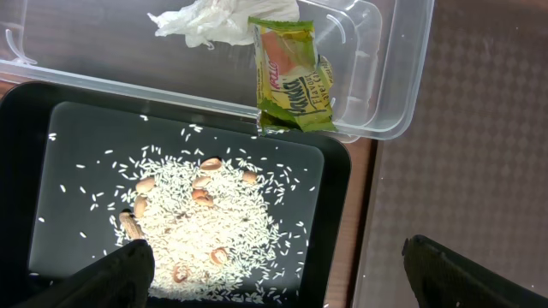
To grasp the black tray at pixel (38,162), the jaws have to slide left.
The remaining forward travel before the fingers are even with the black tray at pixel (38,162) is 0.134 m.
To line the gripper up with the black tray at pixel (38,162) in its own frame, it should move 0.200 m left and 0.037 m down.
